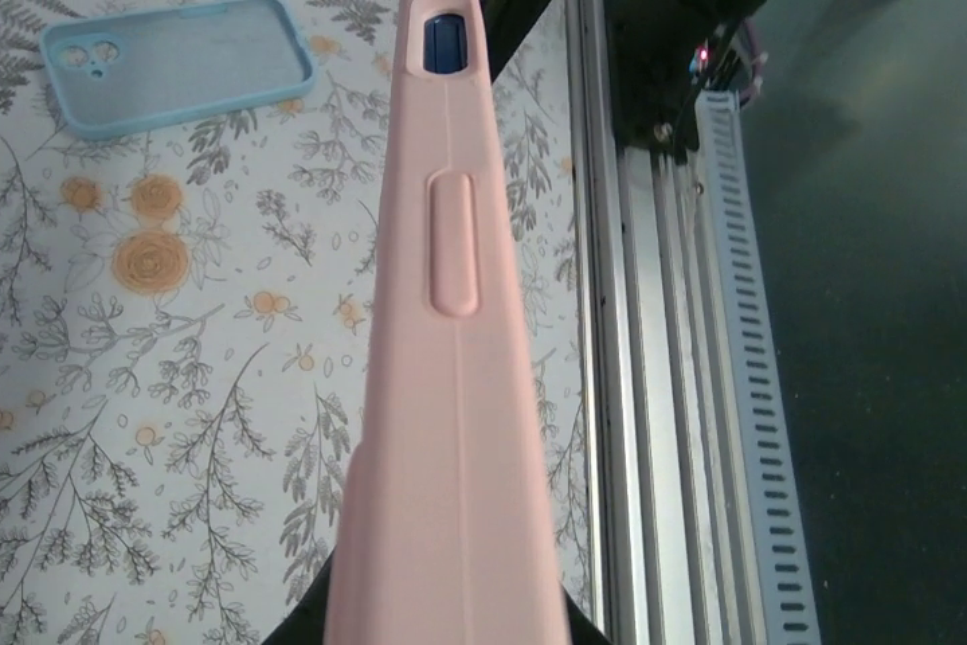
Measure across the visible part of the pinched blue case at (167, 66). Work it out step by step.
Actual size ≈ 15.4 cm
Opposite edges: (53, 85), (305, 45)
Size in the image = √((305 − 53)² + (85 − 45)²) = 255 px
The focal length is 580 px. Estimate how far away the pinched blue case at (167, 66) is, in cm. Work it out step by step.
Distance from the camera = focal length × actual size / size in the image = 580 × 15.4 / 255 = 35.0 cm
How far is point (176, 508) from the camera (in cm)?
28.6
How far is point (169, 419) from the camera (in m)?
0.298
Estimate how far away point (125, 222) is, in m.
0.324
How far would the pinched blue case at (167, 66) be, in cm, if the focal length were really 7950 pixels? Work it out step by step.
Distance from the camera = focal length × actual size / size in the image = 7950 × 15.4 / 255 = 480.1 cm
